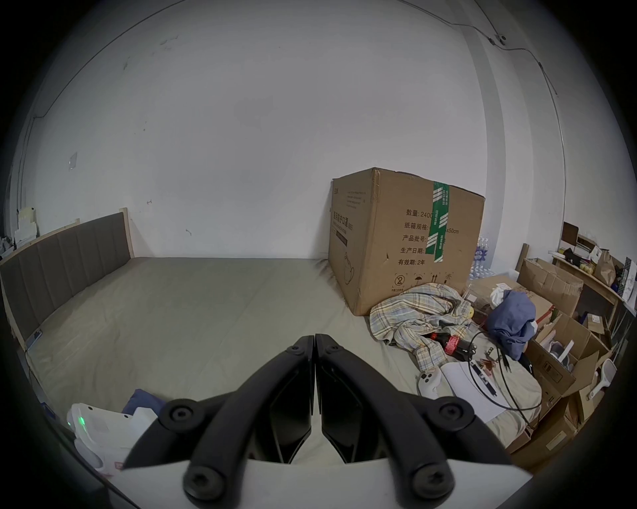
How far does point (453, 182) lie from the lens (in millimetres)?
1166

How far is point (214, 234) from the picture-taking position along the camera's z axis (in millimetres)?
1071

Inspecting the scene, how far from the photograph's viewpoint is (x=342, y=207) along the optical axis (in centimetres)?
85.2

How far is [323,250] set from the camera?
1.210 m

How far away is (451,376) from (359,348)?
10.84 inches

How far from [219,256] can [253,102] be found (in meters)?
1.001

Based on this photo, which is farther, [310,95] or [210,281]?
[310,95]

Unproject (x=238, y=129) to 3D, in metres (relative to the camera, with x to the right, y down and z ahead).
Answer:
(-0.471, -0.743, 0.887)

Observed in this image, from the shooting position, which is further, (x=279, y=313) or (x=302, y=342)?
(x=279, y=313)

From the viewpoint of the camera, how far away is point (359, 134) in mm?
987

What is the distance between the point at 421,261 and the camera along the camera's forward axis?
600 mm

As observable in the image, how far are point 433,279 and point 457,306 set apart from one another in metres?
0.147

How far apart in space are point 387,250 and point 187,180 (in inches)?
46.79

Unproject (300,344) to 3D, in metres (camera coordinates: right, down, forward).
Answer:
(-0.010, 0.048, 0.093)

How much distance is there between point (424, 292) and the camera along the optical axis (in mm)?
582

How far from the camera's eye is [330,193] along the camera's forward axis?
1.095m

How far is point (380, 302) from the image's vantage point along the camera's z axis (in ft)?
2.082

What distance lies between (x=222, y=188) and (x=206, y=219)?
8.54 inches

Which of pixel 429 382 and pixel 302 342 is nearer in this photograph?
pixel 302 342

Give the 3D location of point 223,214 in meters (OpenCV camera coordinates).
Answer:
(-0.584, -0.246, 1.043)

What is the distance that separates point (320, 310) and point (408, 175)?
0.543m

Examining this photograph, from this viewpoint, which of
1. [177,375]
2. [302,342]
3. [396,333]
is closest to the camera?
[302,342]

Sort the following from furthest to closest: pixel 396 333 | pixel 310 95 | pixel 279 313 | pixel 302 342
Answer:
pixel 310 95
pixel 279 313
pixel 396 333
pixel 302 342
